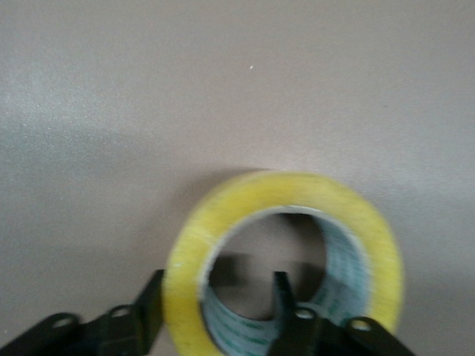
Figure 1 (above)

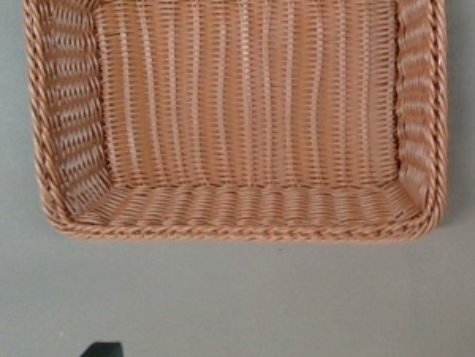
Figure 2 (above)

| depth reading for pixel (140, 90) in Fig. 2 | 58 centimeters |
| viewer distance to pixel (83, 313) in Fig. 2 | 64 centimeters |
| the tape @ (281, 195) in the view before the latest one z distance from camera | 13 centimeters |
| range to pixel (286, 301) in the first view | 13 centimeters |
